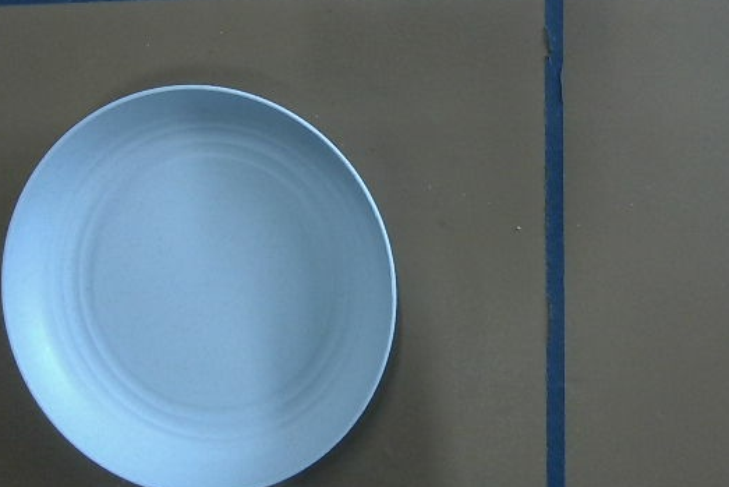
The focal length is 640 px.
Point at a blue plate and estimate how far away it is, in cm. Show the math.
Location: (200, 282)
Edges: (3, 288), (395, 288)
Apparent size = 395 - 3 = 392 px
Physical size: about 23.3 cm
Distance from the camera = focal length * physical size / apparent size = 640 * 23.3 / 392 = 38.0 cm
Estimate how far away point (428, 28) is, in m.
0.37
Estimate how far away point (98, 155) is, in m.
0.38
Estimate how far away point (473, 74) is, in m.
0.37
